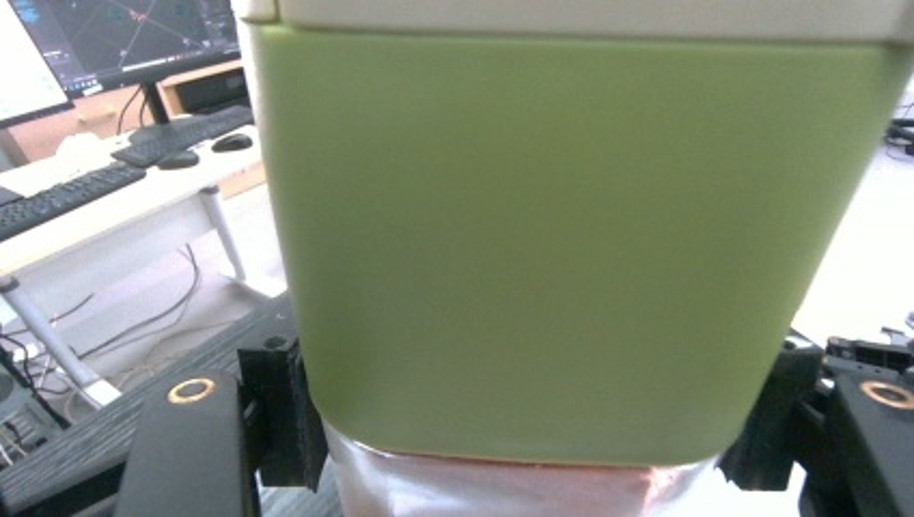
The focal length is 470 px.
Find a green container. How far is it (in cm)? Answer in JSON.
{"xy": [561, 248], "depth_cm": 5.0}
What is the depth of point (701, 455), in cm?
6.5
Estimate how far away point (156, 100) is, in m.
1.38
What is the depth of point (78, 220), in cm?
96.6
